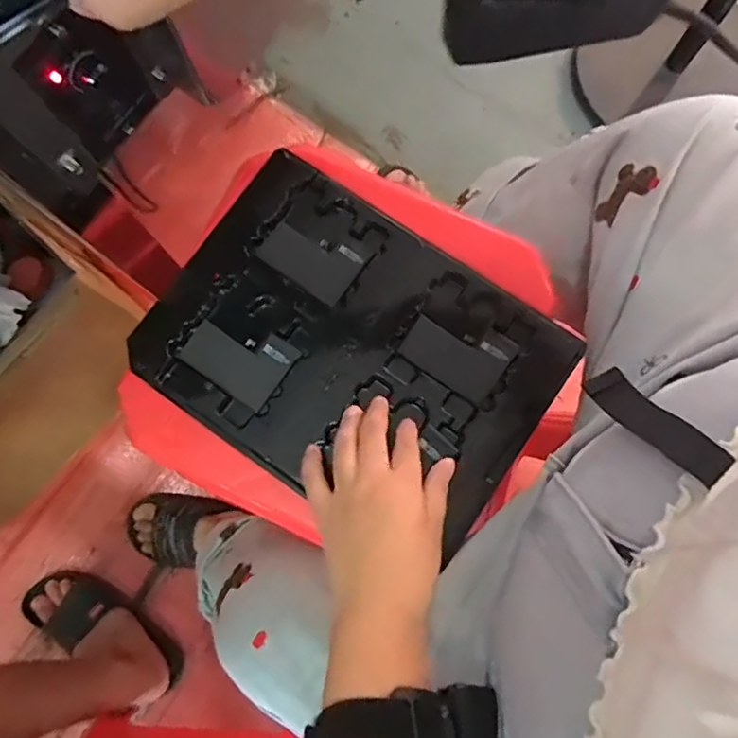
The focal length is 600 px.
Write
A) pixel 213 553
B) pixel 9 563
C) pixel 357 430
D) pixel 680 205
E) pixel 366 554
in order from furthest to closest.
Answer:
pixel 9 563 > pixel 213 553 > pixel 680 205 > pixel 357 430 > pixel 366 554

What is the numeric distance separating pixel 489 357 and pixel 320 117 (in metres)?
0.828

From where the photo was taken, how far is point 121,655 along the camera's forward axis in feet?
2.818

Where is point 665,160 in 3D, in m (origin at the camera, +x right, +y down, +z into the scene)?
(0.247, -0.174, 0.498)

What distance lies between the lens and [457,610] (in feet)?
1.353

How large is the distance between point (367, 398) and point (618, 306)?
218mm

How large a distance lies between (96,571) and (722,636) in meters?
0.994

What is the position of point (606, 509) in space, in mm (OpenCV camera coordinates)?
(124, 74, 313)

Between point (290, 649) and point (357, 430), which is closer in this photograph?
point (357, 430)

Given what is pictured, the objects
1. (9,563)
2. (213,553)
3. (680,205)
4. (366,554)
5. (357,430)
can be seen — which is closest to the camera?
(366,554)

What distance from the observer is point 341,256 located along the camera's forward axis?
0.480 meters

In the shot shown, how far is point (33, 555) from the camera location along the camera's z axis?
0.933 metres

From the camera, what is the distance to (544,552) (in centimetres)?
33.0

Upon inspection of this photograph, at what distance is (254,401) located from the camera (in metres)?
0.455

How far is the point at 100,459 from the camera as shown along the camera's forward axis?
95.2 cm

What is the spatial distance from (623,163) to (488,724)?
17.64 inches

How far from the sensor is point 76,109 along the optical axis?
1.162 feet

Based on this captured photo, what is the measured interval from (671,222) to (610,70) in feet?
2.589

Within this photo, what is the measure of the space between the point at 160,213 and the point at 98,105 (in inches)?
27.02

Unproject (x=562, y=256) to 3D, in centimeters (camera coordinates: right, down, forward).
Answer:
(19.7, -11.4, 60.7)

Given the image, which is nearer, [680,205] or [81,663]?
[680,205]

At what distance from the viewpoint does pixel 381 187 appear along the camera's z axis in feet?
1.715

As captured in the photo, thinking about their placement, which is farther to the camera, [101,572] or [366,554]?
[101,572]
